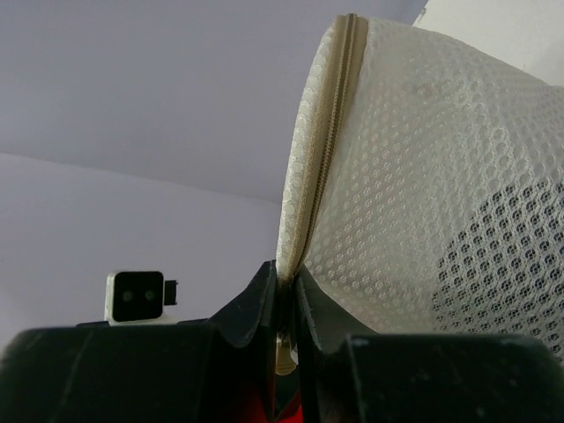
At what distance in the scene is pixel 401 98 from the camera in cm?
15.6

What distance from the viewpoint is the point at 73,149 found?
0.869 metres

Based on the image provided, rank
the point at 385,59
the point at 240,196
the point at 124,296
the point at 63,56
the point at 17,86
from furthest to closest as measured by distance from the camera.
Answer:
the point at 240,196 → the point at 17,86 → the point at 63,56 → the point at 124,296 → the point at 385,59

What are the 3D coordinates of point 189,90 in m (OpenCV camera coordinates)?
(-0.193, -0.246, 0.670)

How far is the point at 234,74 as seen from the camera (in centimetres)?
62.6

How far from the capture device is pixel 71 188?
915 mm

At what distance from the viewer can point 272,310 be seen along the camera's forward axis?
9.0cm

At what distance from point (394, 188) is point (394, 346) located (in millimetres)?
135

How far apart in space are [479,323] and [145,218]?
3.004 feet

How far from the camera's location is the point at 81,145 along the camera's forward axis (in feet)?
2.807

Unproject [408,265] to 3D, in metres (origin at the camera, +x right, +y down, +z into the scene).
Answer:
(0.057, 0.023, 0.164)

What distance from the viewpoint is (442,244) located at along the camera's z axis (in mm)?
164

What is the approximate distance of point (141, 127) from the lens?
0.780 metres

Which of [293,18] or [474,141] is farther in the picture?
[293,18]

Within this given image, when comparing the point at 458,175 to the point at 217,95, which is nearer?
the point at 458,175

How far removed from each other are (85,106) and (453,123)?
0.781 meters

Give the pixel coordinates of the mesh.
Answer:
[502,256]

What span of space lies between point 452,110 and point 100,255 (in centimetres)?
91.6
